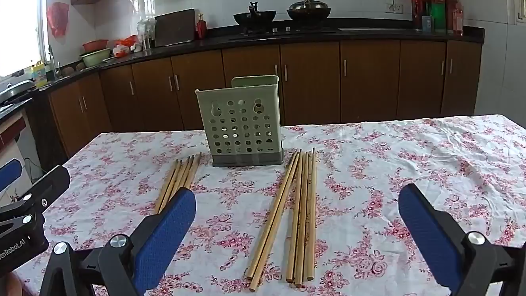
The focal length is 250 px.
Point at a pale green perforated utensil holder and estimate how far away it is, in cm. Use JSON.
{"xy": [241, 123], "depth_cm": 37.8}
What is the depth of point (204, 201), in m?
0.322
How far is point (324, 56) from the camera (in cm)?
146.8
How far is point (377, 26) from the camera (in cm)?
188.9
